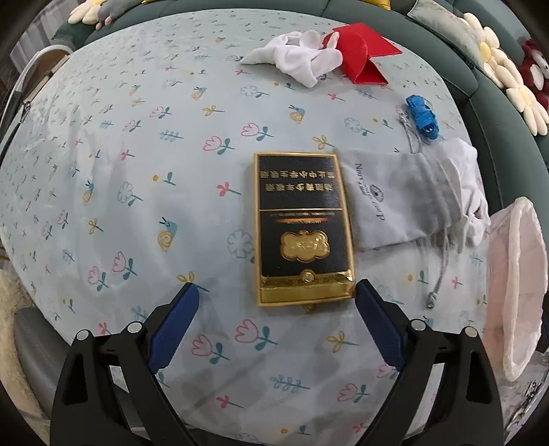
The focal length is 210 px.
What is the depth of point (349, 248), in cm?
11.3
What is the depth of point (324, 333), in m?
0.110
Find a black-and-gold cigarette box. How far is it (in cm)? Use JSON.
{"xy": [304, 246], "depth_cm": 11.2}
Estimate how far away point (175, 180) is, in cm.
13.3
